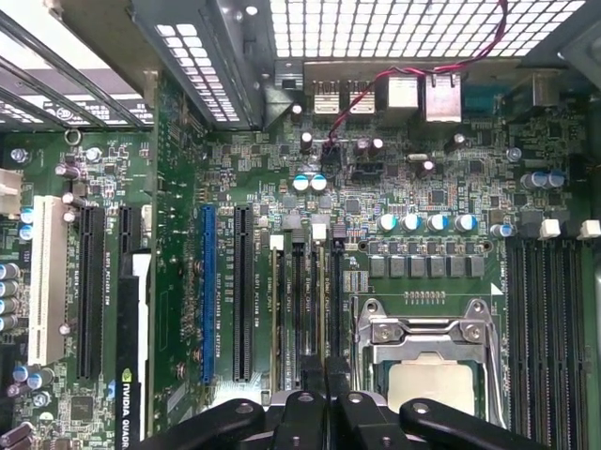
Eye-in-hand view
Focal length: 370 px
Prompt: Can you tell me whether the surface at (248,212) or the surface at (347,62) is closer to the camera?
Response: The surface at (347,62) sits closer.

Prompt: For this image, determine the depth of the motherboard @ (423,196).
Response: Roughly 20.0 centimetres from the viewpoint.

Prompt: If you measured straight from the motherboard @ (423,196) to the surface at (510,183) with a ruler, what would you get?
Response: About 4.8 centimetres apart.

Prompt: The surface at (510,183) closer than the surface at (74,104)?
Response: No.

